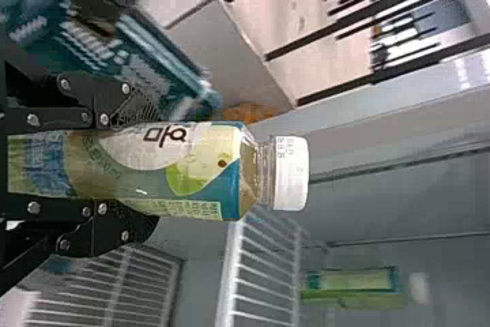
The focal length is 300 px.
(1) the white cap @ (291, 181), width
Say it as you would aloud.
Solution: seventeen millimetres
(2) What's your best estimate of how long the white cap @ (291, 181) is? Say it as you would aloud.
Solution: thirty-eight millimetres
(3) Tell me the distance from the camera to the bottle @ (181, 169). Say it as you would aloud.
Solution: one hundred forty-four millimetres
